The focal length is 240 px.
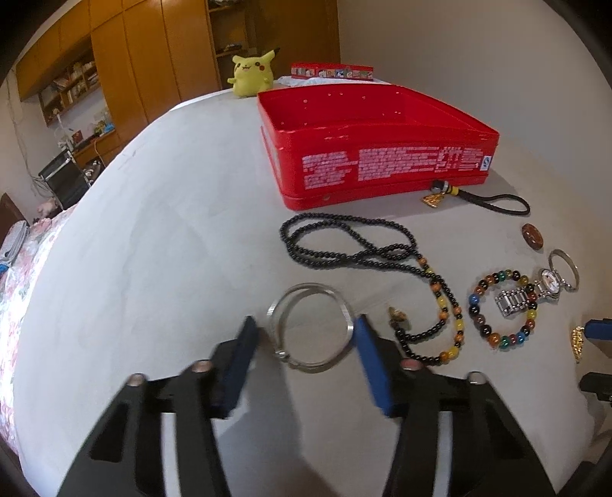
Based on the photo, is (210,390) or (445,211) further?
(445,211)

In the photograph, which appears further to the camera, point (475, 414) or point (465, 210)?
point (465, 210)

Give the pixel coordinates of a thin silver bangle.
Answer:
(309, 325)

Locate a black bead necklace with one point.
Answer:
[363, 252]

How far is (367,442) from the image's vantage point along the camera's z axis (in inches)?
3.16

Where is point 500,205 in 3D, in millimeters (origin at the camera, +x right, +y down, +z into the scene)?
(210, -60, 182)

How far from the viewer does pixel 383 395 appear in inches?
2.67

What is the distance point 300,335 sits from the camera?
0.119 meters

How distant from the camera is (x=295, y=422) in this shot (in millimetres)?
90

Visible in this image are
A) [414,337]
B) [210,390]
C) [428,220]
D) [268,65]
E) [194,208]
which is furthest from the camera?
[268,65]

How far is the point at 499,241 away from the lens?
150 mm

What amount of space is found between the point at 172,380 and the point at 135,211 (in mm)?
233

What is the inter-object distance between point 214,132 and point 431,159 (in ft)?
1.197

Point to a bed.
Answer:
[19,268]

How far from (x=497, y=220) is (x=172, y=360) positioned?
0.283 metres

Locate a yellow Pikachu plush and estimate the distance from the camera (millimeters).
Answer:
(251, 73), 509 millimeters

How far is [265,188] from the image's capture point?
0.689 feet

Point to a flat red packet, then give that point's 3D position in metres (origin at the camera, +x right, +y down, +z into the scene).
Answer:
(330, 72), at (0.082, -0.619, 0.584)

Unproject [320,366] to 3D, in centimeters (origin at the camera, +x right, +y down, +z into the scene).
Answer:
(0.7, 5.2, 10.7)

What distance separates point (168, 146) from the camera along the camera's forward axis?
35.4 cm

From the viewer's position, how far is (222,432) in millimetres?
86

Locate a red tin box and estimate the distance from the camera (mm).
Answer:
[367,153], 160 mm

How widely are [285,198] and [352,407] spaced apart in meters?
0.153
